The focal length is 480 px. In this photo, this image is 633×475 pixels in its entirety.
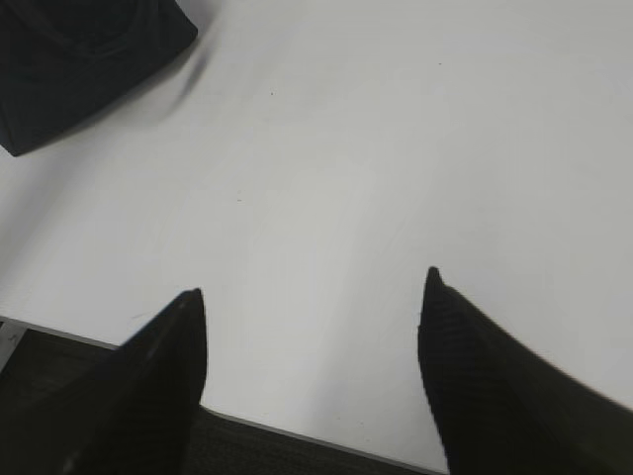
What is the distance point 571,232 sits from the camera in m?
0.40

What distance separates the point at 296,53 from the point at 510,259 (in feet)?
1.05

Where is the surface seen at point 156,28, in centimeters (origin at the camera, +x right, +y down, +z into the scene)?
(-15.6, -18.4, 47.0)

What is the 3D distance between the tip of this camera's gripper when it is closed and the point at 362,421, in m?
0.23

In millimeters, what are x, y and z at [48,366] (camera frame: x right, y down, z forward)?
(-585, 318, 1061)

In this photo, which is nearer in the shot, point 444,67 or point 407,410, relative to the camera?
point 407,410

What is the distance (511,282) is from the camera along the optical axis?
37.2cm

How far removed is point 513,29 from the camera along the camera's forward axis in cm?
55.3

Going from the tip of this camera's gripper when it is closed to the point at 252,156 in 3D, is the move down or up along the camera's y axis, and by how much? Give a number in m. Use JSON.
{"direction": "up", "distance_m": 0.085}

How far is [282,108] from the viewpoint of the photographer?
0.49 meters

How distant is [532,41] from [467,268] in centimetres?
30.9

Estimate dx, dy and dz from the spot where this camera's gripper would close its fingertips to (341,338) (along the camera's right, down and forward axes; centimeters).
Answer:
(1.8, 6.1, 23.2)

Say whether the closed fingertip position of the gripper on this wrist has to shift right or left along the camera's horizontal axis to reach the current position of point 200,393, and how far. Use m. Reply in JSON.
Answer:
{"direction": "left", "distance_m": 0.027}

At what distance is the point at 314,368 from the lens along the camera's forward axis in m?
0.34

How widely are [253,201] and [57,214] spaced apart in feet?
0.56

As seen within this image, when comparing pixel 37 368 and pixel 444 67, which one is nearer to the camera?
pixel 444 67

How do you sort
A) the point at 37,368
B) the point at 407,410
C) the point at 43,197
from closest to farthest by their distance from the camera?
1. the point at 407,410
2. the point at 43,197
3. the point at 37,368

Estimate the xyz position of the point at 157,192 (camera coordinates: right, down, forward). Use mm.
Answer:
(-145, -24, 438)

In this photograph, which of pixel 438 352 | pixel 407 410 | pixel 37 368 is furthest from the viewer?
pixel 37 368

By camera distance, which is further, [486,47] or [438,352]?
[486,47]

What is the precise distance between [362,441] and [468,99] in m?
0.34

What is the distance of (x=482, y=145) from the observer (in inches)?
17.88

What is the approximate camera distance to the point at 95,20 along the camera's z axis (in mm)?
413

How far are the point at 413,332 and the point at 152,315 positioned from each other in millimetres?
196

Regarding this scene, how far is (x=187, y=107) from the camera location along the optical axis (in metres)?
0.50

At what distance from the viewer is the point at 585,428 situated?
66 mm

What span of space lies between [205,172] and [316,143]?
0.355 ft
